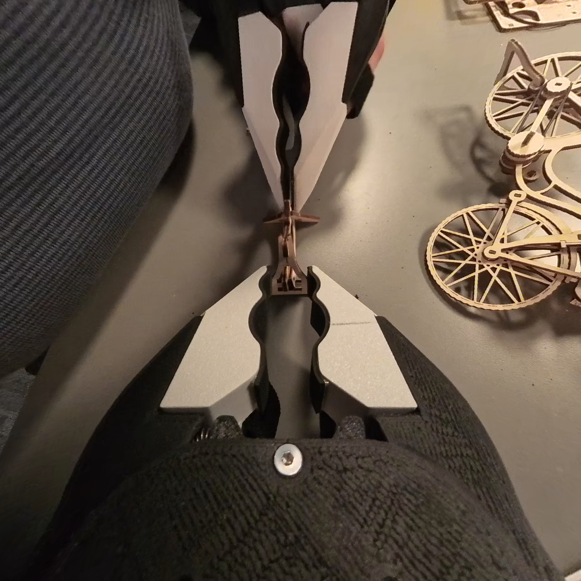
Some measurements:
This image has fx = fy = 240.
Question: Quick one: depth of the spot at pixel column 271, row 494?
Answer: 45mm

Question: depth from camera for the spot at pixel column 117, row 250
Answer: 179mm

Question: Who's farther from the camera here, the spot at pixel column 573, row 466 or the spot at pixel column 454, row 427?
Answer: the spot at pixel column 573, row 466

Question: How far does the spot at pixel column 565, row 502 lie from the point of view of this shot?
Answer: 111mm

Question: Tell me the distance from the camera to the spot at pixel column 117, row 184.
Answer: 142mm

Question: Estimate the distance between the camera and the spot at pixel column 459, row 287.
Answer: 148mm

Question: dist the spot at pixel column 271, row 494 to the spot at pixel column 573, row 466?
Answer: 161mm

